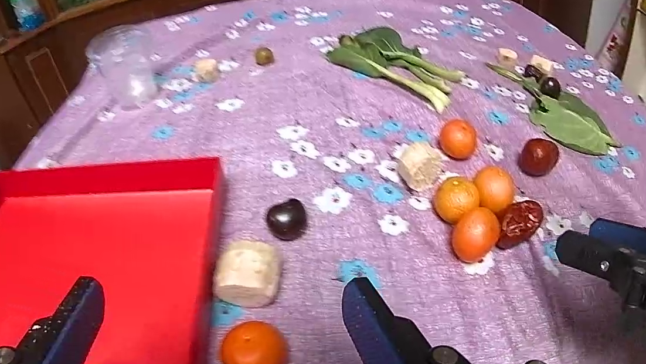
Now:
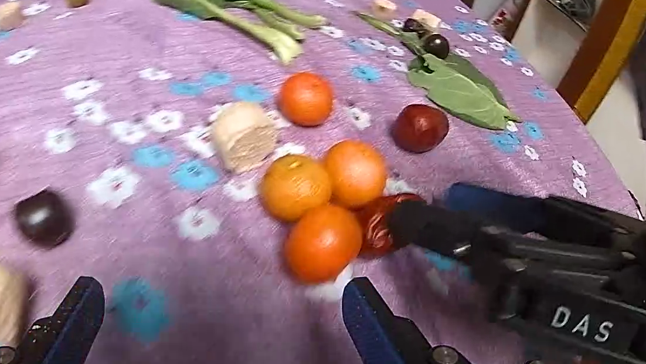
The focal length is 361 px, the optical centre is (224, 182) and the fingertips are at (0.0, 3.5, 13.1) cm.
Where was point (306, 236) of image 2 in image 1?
[464, 231]
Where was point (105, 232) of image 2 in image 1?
[330, 230]
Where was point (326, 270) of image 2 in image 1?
[477, 253]
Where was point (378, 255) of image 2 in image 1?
[510, 245]
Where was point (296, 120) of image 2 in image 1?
[452, 155]
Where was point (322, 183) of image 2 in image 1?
[474, 196]
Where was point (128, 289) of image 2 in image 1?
[350, 265]
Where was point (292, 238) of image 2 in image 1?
[455, 233]
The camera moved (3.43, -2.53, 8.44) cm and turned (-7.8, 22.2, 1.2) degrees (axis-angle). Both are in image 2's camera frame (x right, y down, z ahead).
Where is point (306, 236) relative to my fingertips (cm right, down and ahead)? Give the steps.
In image 1: (464, 231)
Lens distortion: too large to triangulate
Depth by eye ~ 13.8 cm
Right of the camera = (x - centre x) * depth / focal length = (306 - 224) * 13.8 / 361 = 3.1 cm
Down from the camera = (y - centre y) * depth / focal length = (236 - 182) * 13.8 / 361 = 2.1 cm
Offset = (right, down, depth) - fingertips = (3.1, 2.1, 13.8) - (0.0, 3.5, 13.1) = (3.1, -1.4, 0.7) cm
If I closed now, would that point be between the fingertips? maybe
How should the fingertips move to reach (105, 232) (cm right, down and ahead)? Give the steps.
In image 1: (330, 230)
Lens distortion: too large to triangulate
Depth by eye ~ 16.3 cm
Right of the camera ~ -5.6 cm
Down from the camera ~ 2.3 cm
Offset = (right, down, depth) - fingertips = (-5.6, 2.3, 16.3) - (0.0, 3.5, 13.1) = (-5.6, -1.2, 3.2) cm
If I closed now, would that point be between the fingertips? no
